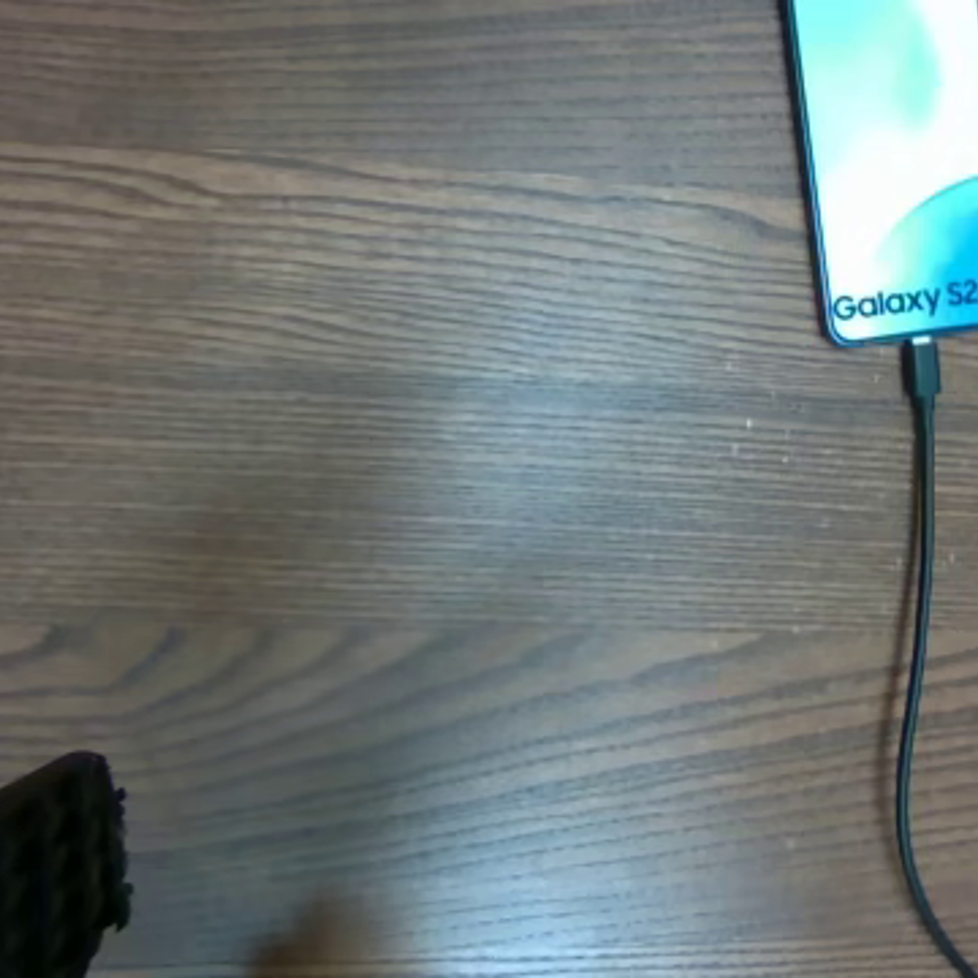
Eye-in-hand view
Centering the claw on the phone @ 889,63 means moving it 127 millimetres right and 71 millimetres up.
